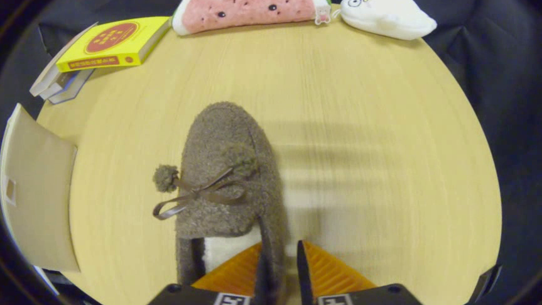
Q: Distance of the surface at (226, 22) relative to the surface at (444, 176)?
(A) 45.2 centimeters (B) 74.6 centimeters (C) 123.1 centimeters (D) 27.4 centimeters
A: A
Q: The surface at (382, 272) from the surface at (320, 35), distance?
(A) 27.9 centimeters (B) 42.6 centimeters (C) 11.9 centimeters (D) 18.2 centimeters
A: B
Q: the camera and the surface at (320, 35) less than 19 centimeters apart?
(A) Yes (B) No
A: B
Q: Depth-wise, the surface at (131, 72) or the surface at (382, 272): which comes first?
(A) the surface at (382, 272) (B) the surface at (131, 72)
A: A
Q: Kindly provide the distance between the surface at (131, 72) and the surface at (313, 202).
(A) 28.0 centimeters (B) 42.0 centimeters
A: B
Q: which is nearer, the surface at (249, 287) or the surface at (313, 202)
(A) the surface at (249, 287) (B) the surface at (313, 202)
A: A
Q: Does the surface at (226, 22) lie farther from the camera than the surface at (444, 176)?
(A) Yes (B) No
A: A
